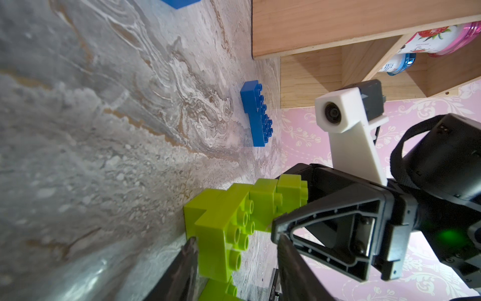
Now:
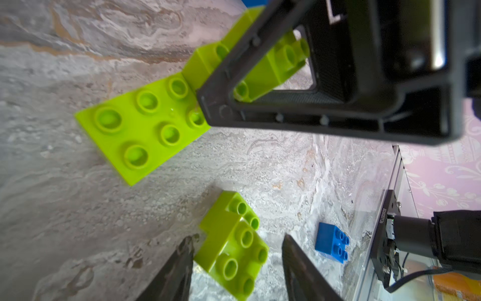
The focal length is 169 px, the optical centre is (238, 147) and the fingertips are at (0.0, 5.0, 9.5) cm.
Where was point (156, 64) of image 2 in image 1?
[211, 159]
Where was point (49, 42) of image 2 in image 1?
[173, 134]
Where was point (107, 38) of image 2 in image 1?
[197, 136]
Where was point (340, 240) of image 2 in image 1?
out of view
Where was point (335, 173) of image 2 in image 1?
[259, 254]
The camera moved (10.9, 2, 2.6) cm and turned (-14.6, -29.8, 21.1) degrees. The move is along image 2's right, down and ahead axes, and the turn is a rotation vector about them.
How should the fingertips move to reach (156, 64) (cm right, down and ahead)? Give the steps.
In image 1: (211, 159)
Lens distortion: small
With the camera's turn undone = (211, 159) rotated by (14.6, 29.8, -21.1) degrees = (299, 107)
Shift in x = 299 − 156 = 143 px
Pixels from centre = 299 − 238 = 61 px
Depth = (focal length × move right − pixels from centre × move ahead) / shift = (169 × 10.9 − 61 × 2.6) / 143 = (1842.1 − 158.6) / 143 = 1683.5 / 143 = 11.8 cm
Right of the camera ≈ -5.7 cm
Down from the camera ≈ -5.4 cm
From the fingertips = (right, down, depth) − fingertips = (-5.7, -5.4, 11.8) − (0.0, 5.0, 9.5) = (-5.7, -10.4, 2.3) cm
Between the fingers? no
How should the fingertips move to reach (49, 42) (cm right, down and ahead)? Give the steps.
In image 1: (173, 134)
Lens distortion: small
With the camera's turn undone = (173, 134) rotated by (14.6, 29.8, -21.1) degrees = (254, 99)
Shift in x = 254 − 49 = 205 px
Pixels from centre = 254 − 238 = 16 px
Depth = (focal length × move right − pixels from centre × move ahead) / shift = (169 × 10.9 − 16 × 2.6) / 205 = (1842.1 − 41.6) / 205 = 1800.5 / 205 = 8.8 cm
Right of the camera ≈ -9.9 cm
Down from the camera ≈ -5.2 cm
From the fingertips = (right, down, depth) − fingertips = (-9.9, -5.2, 8.8) − (0.0, 5.0, 9.5) = (-9.9, -10.2, -0.7) cm
Between the fingers? no
